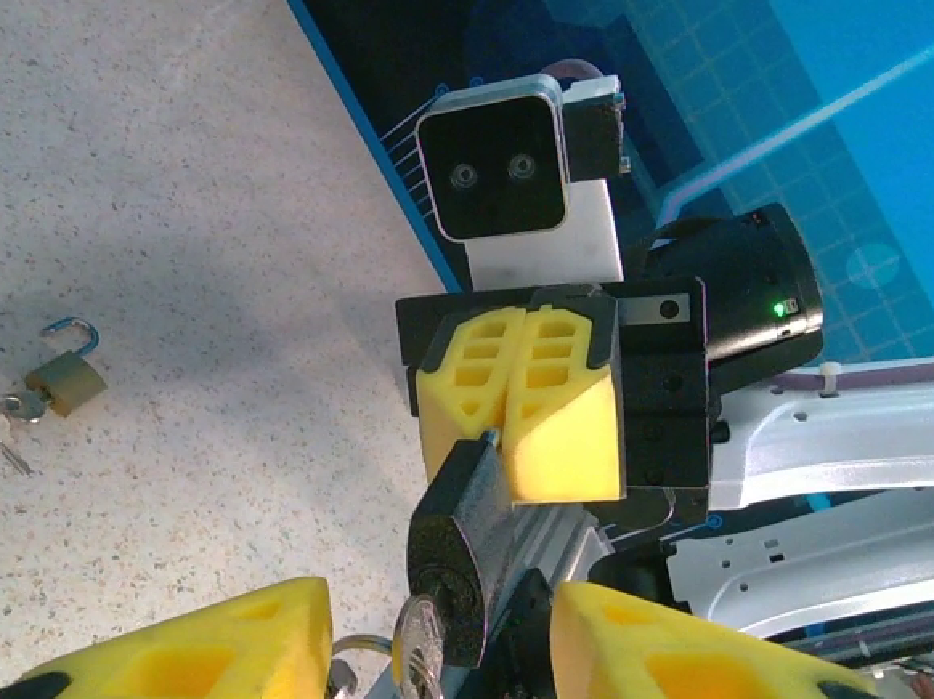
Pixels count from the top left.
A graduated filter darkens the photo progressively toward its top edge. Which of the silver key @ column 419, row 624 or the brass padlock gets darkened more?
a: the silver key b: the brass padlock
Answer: b
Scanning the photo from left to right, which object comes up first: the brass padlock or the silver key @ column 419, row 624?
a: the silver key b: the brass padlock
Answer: b
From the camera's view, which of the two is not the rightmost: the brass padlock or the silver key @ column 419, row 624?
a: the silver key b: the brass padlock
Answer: b
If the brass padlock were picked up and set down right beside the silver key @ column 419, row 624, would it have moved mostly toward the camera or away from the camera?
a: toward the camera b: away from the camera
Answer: a
